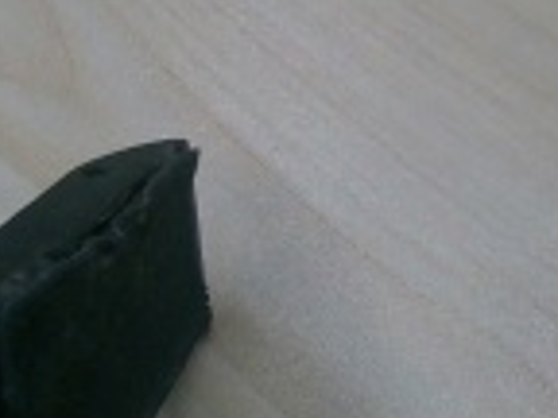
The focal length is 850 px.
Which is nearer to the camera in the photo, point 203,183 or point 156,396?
point 156,396

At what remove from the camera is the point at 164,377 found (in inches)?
3.56

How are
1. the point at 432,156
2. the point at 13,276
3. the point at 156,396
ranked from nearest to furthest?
the point at 13,276 → the point at 156,396 → the point at 432,156

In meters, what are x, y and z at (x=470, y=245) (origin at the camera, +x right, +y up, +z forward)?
(0.024, -0.005, 0.106)

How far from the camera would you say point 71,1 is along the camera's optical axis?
0.139 m

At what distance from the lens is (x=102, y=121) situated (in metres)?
0.126

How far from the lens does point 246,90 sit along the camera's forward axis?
0.407 feet

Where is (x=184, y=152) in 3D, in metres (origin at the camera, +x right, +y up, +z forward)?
(-0.009, 0.006, 0.088)

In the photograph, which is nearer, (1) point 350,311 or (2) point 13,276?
(2) point 13,276

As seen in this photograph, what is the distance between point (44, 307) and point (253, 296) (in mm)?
44

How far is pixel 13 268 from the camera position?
2.70 inches

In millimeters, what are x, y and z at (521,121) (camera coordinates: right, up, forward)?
(33, 12, 113)

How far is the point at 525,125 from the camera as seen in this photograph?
0.368 feet

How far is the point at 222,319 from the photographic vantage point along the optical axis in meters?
0.108

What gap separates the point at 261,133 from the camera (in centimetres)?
12.0

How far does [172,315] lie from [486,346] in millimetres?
37

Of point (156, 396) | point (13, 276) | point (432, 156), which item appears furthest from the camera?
point (432, 156)

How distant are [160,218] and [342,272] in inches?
1.25

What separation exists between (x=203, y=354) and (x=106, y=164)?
0.102 ft

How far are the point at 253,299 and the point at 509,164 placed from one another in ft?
0.122

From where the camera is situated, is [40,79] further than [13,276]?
Yes

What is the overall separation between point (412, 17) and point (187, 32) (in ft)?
0.111

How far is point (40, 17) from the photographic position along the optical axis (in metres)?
0.138
